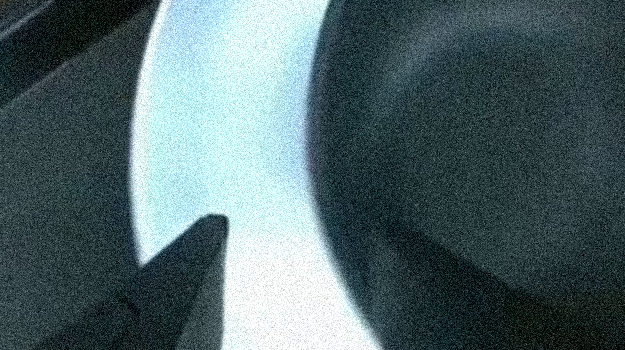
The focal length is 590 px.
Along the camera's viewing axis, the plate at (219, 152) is 7.1 inches out.
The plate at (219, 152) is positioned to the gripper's left.
